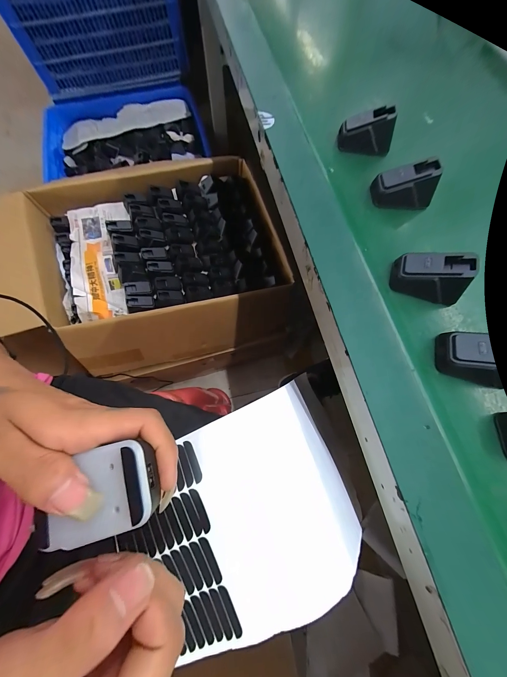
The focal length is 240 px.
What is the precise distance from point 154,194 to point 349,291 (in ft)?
2.08

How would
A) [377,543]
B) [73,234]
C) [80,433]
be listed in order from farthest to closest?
[377,543], [73,234], [80,433]

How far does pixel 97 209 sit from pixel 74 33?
34.93 inches

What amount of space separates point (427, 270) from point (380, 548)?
2.973 feet

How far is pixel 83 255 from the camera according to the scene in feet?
2.05

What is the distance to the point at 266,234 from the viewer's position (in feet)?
2.08

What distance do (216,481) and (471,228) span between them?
120.5 cm

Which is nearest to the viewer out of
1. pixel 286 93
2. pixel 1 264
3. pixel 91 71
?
pixel 286 93

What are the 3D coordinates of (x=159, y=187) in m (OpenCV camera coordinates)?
(-0.264, -0.424, 0.682)

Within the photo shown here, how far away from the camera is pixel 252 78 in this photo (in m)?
0.57

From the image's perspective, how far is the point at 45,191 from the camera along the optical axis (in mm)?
651

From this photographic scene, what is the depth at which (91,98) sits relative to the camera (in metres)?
1.03

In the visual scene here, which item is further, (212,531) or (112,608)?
(212,531)

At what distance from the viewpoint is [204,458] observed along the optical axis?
22.2 centimetres

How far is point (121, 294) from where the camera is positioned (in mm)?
621

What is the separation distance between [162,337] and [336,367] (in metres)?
0.48

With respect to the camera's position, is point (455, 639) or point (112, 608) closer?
point (112, 608)

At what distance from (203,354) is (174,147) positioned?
85.2 cm

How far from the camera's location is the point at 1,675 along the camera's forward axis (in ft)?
0.31

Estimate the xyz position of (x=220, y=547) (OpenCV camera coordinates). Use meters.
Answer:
(-0.028, 0.179, 0.208)

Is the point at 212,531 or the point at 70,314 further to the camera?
the point at 70,314

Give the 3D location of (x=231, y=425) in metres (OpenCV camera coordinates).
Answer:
(-0.020, 0.081, 0.227)

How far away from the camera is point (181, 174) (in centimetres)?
65.3
